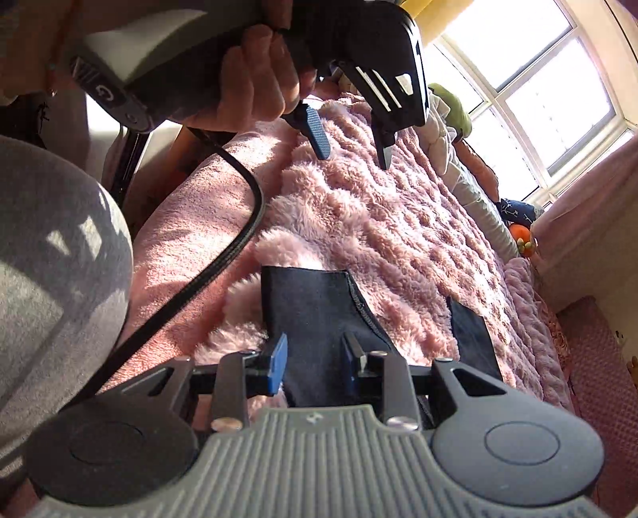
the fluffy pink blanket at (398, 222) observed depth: 17.0 inches
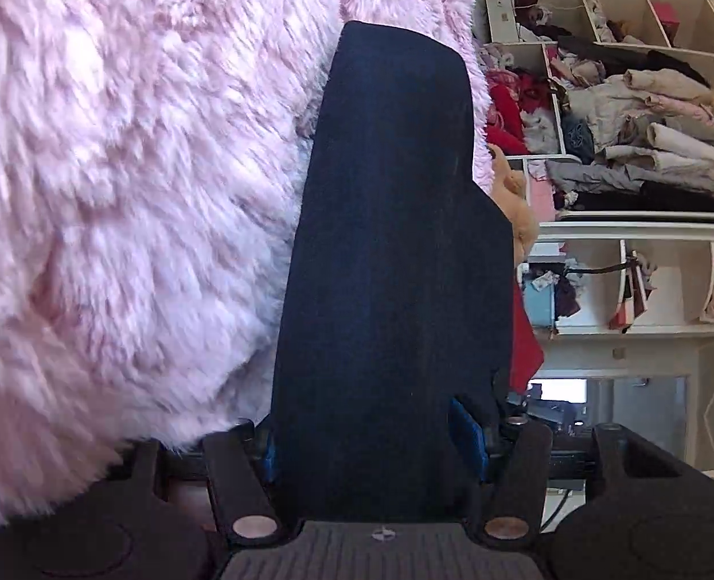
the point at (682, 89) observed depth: 61.0 inches
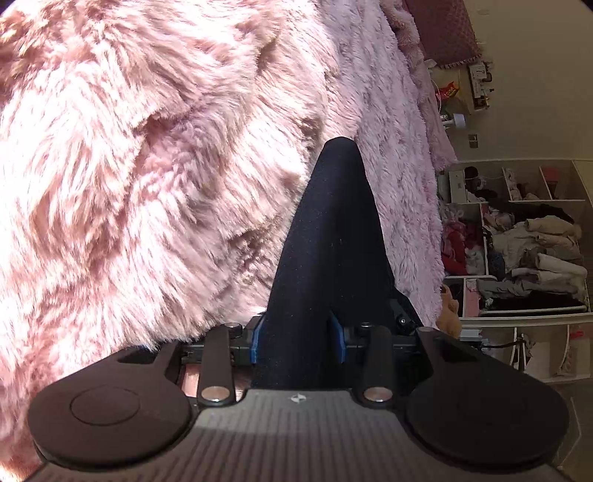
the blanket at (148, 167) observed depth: 3.3 inches
